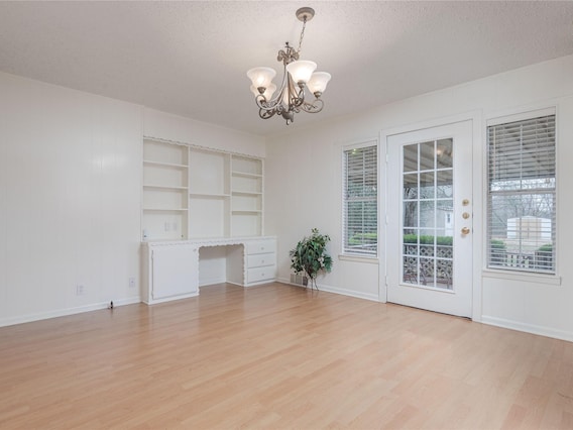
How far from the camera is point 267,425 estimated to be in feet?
5.92

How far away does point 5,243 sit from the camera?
3.37 meters

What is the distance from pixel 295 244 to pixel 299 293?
92 centimetres

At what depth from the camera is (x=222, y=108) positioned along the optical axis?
4.54 metres

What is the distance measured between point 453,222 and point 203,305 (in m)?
3.21

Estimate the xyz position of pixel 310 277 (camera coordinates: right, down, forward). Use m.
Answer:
(0.36, 0.97, 5.16)

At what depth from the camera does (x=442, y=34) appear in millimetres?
2768

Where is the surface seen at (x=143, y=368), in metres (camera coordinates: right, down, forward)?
(-1.08, 1.16, 2.44)

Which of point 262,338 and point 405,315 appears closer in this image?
point 262,338

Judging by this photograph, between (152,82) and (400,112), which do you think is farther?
(400,112)

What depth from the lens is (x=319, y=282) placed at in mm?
5209

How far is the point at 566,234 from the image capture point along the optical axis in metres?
3.13

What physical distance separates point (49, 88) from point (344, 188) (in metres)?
3.93

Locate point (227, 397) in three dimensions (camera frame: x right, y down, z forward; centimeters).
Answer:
(-38, 115, 208)

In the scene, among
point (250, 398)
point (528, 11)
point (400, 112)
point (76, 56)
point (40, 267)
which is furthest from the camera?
point (400, 112)

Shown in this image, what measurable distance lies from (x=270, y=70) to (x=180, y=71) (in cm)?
135

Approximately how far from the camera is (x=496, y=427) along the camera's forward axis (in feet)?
6.00

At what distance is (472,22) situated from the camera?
2.61 m

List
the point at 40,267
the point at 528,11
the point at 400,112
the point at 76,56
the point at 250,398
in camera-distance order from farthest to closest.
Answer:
the point at 400,112 > the point at 40,267 > the point at 76,56 > the point at 528,11 > the point at 250,398

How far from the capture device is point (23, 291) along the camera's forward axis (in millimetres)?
3479

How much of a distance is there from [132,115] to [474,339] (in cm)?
471

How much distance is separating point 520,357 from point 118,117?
195 inches

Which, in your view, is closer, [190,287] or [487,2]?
[487,2]
